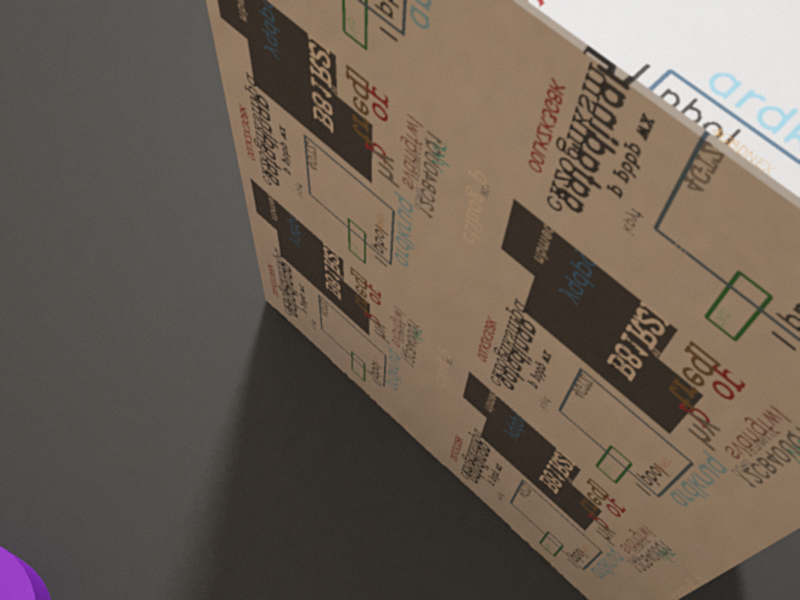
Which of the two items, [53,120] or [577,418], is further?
[53,120]

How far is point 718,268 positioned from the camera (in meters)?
0.149

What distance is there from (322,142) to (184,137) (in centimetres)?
17.6

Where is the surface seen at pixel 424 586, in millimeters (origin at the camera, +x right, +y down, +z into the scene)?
(8, 91, 312)

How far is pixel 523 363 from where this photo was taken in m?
0.225

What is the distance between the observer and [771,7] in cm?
14.2

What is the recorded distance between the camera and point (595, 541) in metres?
0.270

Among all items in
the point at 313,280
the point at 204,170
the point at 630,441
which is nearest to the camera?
the point at 630,441

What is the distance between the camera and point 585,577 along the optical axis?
0.299 meters

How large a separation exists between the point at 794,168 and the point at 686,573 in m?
0.138

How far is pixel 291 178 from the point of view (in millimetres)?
254

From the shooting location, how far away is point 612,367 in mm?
195

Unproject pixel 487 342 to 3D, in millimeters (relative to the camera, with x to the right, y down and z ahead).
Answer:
(21, 10, 232)

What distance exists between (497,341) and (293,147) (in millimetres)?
68

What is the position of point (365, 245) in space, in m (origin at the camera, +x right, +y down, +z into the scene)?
(-0.009, -0.014, 0.248)

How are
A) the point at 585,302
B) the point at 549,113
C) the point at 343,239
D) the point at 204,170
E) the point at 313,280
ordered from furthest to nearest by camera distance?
1. the point at 204,170
2. the point at 313,280
3. the point at 343,239
4. the point at 585,302
5. the point at 549,113

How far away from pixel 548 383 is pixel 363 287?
0.068 m

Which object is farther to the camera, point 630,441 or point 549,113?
point 630,441

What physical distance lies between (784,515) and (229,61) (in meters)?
0.156

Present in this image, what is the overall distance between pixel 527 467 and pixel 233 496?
0.106 meters

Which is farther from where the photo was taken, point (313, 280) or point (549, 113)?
point (313, 280)

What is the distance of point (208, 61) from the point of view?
40.2 centimetres

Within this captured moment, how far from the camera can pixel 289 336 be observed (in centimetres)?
34.9
